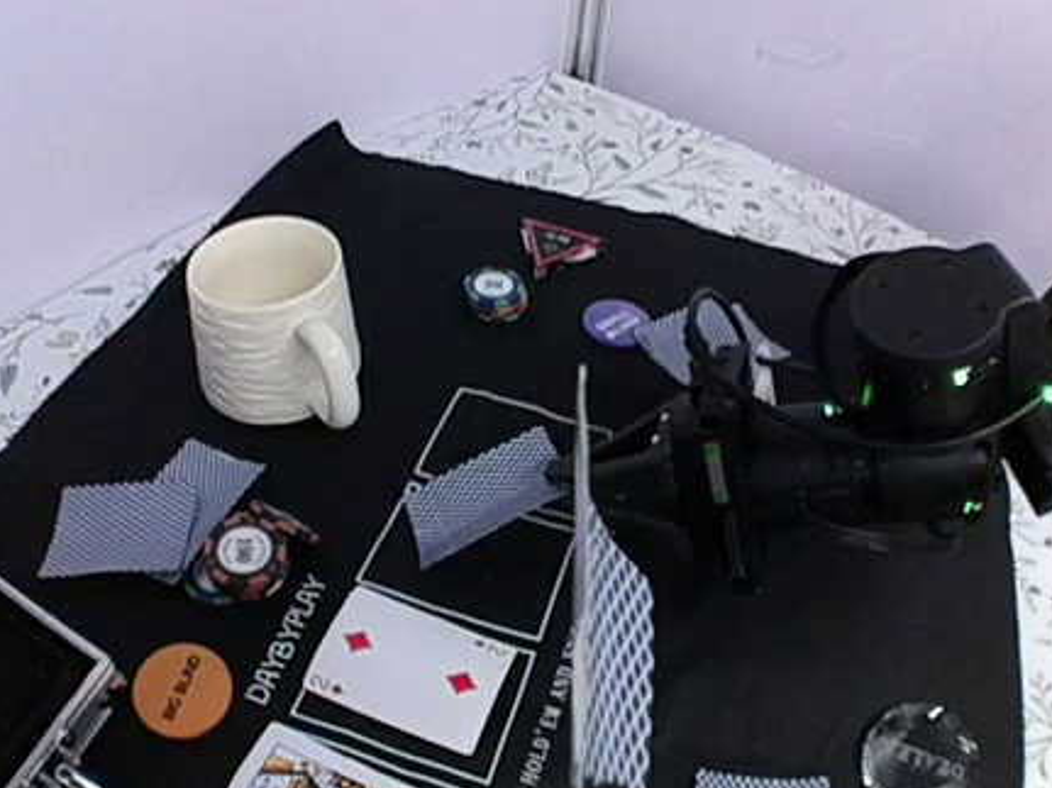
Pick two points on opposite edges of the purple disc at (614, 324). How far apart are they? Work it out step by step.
True size ≈ 4.2 cm
Opposite edges: (584, 324), (645, 324)
Size in pixels = 645 − 584 = 61 px
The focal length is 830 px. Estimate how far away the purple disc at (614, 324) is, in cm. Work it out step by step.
Depth = focal length × true size / size in pixels = 830 × 4.2 / 61 = 57.1 cm
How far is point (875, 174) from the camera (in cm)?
77.7
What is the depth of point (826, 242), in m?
0.670
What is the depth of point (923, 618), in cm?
41.1
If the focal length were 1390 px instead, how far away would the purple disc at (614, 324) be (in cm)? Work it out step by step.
Depth = focal length × true size / size in pixels = 1390 × 4.2 / 61 = 95.7 cm
